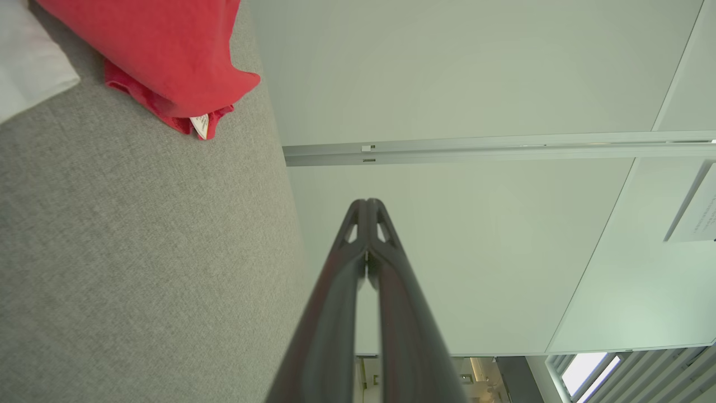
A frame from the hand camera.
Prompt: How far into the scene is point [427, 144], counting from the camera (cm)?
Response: Estimated at 71.7 centimeters.

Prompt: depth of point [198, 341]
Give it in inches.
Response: It's about 8.1 inches away.

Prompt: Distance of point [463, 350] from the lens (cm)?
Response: Approximately 116.6 centimeters.

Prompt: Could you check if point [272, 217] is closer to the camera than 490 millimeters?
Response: Yes.

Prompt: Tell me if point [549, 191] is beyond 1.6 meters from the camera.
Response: No.

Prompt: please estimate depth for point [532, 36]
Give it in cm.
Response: Around 57.7 centimeters.

